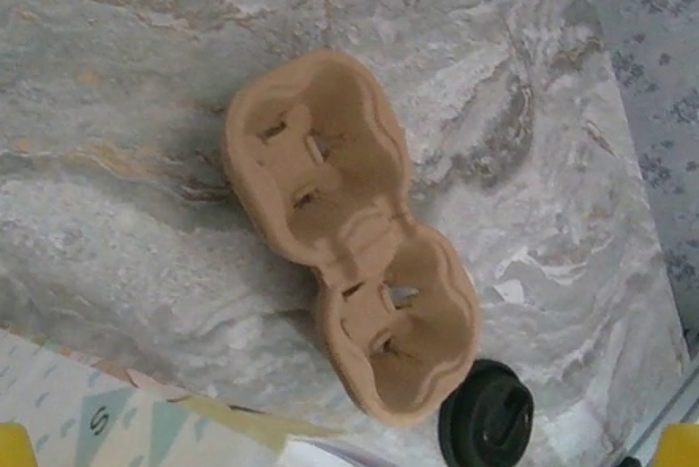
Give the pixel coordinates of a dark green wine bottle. dark green wine bottle not visible
